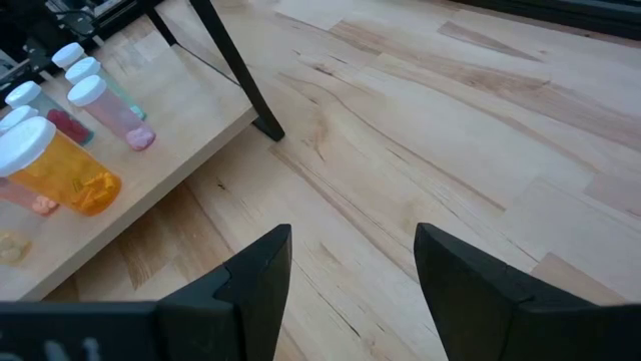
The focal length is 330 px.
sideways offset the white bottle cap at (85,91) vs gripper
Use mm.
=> left by 183 mm
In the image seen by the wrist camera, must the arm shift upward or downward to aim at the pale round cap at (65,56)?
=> up
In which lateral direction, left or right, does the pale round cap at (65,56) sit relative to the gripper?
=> left
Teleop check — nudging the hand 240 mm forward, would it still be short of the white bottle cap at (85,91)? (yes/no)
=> no
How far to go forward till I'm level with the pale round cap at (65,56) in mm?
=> 307 mm
